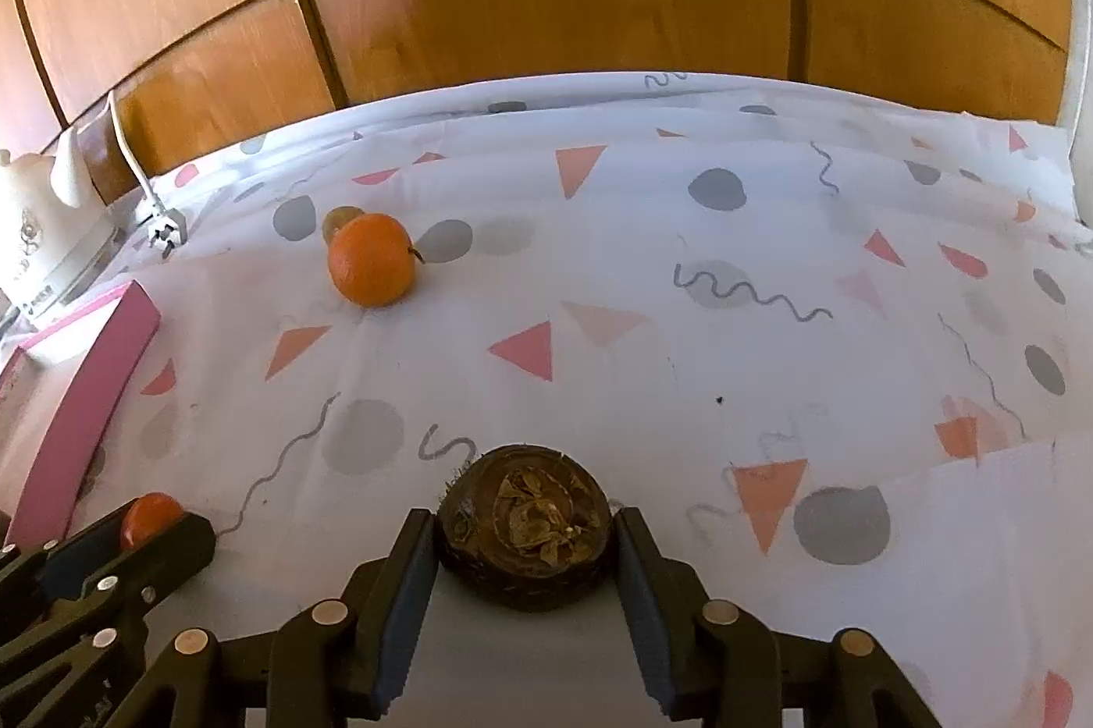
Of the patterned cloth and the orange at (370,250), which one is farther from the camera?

the orange

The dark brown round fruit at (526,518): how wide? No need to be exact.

4 centimeters

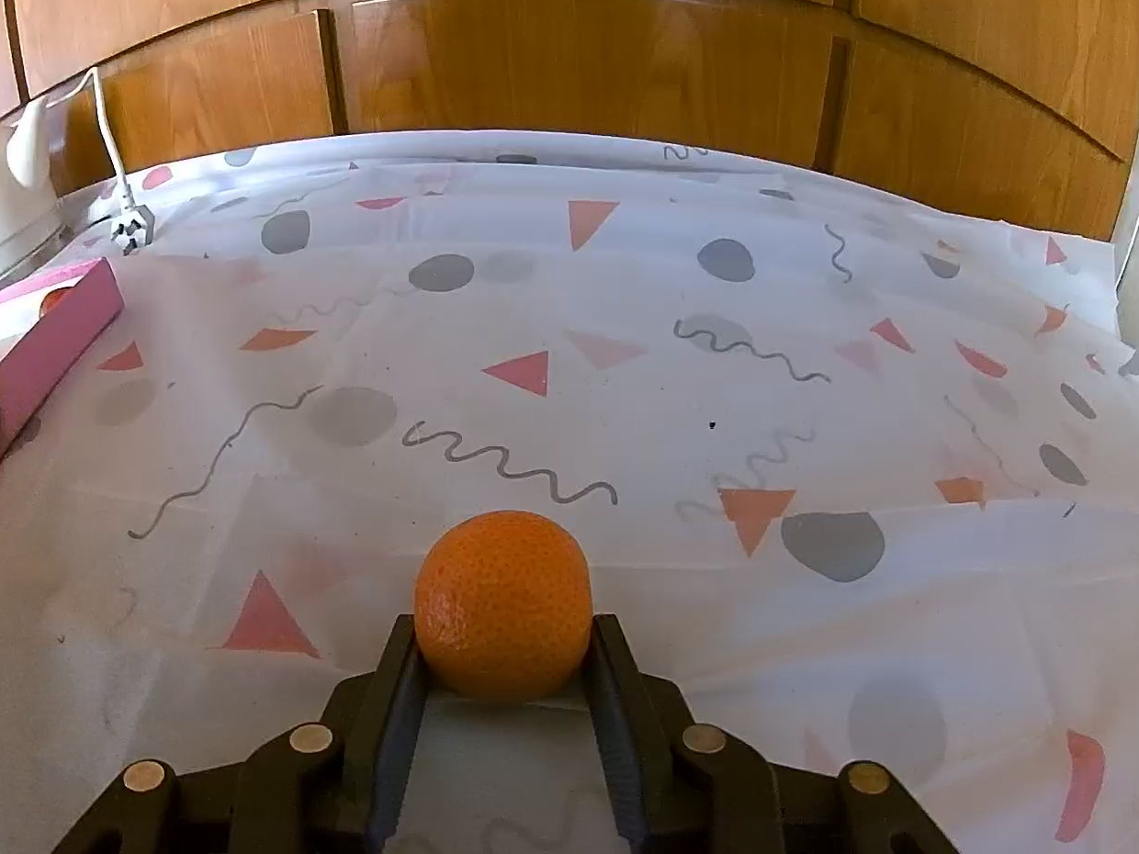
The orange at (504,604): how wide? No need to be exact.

3 centimeters

